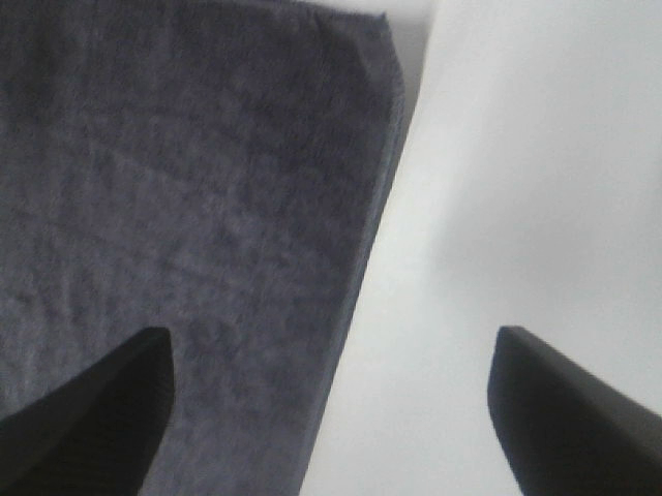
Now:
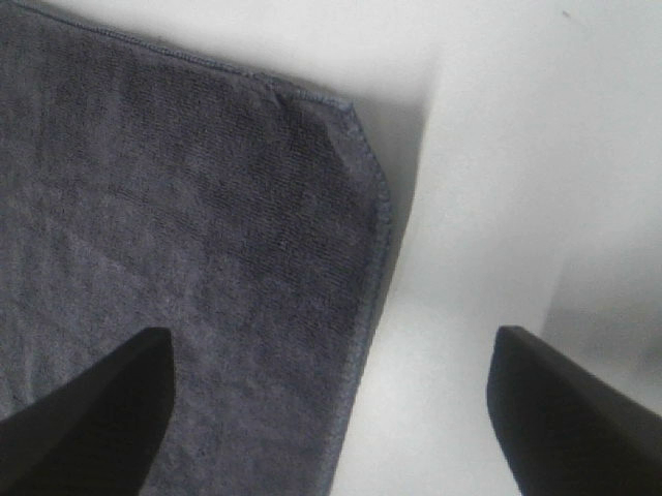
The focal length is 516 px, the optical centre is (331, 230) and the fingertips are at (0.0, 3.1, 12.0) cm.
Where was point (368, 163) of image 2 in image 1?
[389, 64]
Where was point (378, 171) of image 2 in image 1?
[397, 69]
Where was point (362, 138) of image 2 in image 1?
[389, 42]
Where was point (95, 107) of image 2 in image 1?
[144, 41]
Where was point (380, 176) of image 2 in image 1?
[398, 73]
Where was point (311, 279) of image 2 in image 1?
[338, 165]
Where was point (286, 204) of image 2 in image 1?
[318, 107]
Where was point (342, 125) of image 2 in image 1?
[372, 34]
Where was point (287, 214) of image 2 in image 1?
[318, 116]
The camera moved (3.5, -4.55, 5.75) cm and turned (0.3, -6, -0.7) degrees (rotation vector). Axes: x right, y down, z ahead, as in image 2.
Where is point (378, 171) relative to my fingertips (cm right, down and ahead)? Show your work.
Match in image 1: (397, 69)
Lens distortion: small
Corrected for the turn = (397, 69) rotated by (-0.3, 6, 0.7) degrees = (455, 70)
Parallax in y = 70 - 171 = -101 px
Pixels from centre = 70 - 230 = -160 px
Depth = (focal length × move down - pixels from centre × move ahead) / parallax = (516 × (-4.55) - (-160) × 5.75) / (-101) = (-2347.8 - (-920)) / (-101) = -1427.8 / (-101) = 14.1 cm
Right of the camera = (x - centre x) × depth / focal length = (378 - 331) × 14.1 / 516 = 1.3 cm
Down from the camera = (y - centre y) × depth / focal length = (171 - 230) × 14.1 / 516 = -1.6 cm
Offset = (right, down, depth) - fingertips = (1.3, -1.6, 14.1) - (0.0, 3.1, 12.0) = (1.3, -4.7, 2.1) cm
If I closed now, would that point be between the fingertips? no
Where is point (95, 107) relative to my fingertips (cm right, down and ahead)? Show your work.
Match in image 1: (144, 41)
Lens distortion: small
Corrected for the turn = (144, 41) rotated by (-0.3, 6, 0.7) degrees = (206, 48)
Parallax in x = 206 - 95 = 111 px
Pixels from centre = 206 - 331 = -125 px
Depth = (focal length × move right - pixels from centre × move ahead) / parallax = (516 × 3.5 - (-125) × 5.75) / 111 = (1806 - (-718.75)) / 111 = 2524.75 / 111 = 22.7 cm
Right of the camera ≈ -10.3 cm
Down from the camera ≈ -5.3 cm
Offset = (right, down, depth) - fingertips = (-10.3, -5.3, 22.7) - (0.0, 3.1, 12.0) = (-10.3, -8.4, 10.7) cm
If I closed now, would that point be between the fingertips? no
